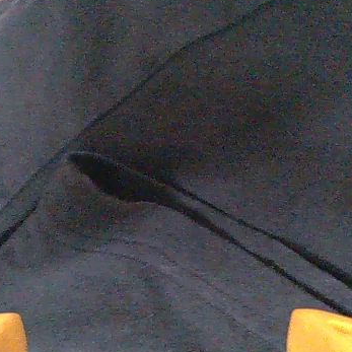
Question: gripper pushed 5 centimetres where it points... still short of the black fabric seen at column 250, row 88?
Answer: yep

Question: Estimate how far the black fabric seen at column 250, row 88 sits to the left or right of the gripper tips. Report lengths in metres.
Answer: right 0.038 metres

